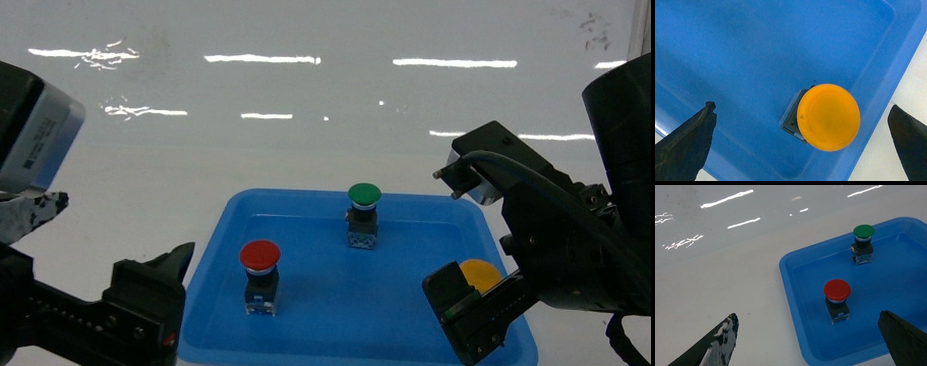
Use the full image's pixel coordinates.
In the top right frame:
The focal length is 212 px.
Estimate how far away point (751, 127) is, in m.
0.18
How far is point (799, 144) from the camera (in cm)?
18.2
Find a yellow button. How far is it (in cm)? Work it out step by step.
Position in the image: (828, 117)
Edges: (828, 83), (828, 151)
Size in pixels = 151 - 83 = 68 px
Physical size ~ 3.7 cm
Distance from the camera = focal length * physical size / size in pixels = 212 * 3.7 / 68 = 11.5 cm
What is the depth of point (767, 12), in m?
0.21
